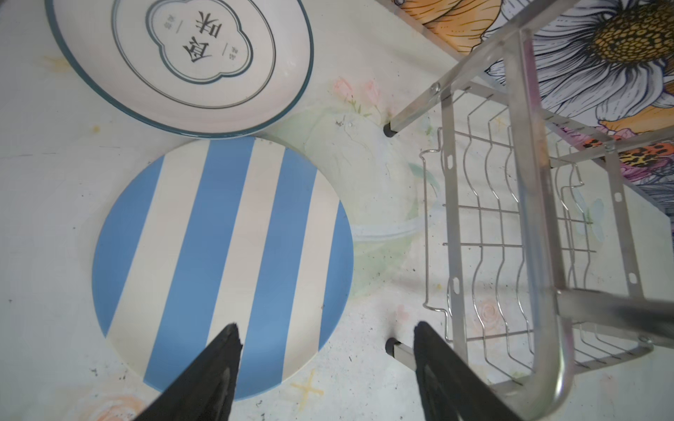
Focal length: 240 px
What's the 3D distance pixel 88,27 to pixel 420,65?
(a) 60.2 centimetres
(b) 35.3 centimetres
b
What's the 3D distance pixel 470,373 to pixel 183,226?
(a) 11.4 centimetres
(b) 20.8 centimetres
b
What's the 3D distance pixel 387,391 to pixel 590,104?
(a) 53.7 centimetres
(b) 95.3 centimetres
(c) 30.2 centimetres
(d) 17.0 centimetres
a
